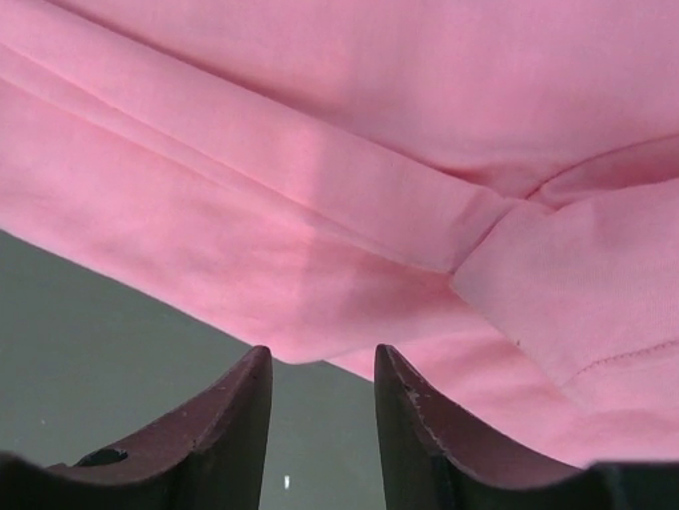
Q: Is the point at 176,442 nearer the camera than the point at 448,97, or is it the reverse? Return JSON.
A: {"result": "point at 176,442"}
Q: Is the point at 119,476 nearer the camera than the point at 598,298, or is it the reverse? Return JSON.
A: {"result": "point at 119,476"}
Q: Is the point at 23,364 nearer the camera than the point at 422,101, or is it the reverse? Return JSON.
A: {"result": "point at 422,101"}
Q: Measure the straight-line distance from the point at 119,476 to the point at 422,101. In centimeters, please. Roughly is fine. Return JSON.
A: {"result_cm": 13}
